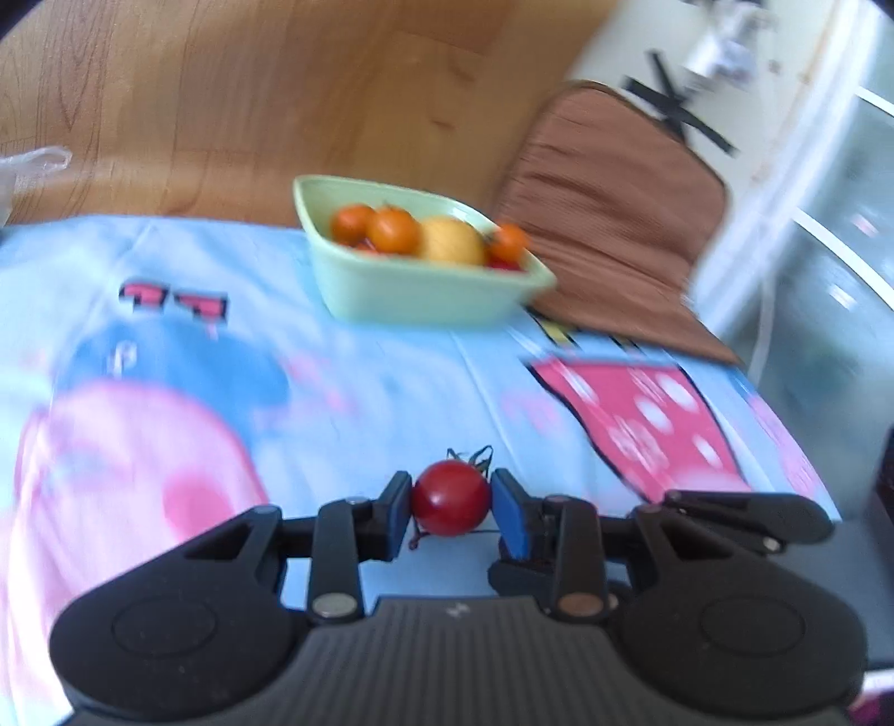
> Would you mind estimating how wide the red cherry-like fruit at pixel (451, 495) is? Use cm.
2.9 centimeters
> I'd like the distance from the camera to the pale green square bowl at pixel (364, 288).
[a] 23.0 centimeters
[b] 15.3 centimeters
[a] 23.0 centimeters
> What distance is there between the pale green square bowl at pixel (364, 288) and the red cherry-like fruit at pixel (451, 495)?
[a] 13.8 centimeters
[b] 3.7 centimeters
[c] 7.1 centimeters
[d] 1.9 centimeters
[a] 13.8 centimeters
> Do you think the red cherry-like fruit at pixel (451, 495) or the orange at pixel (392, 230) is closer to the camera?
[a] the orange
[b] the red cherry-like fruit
[b] the red cherry-like fruit
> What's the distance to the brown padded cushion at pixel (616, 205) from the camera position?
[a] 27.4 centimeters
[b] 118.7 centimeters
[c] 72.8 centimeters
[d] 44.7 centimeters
[d] 44.7 centimeters
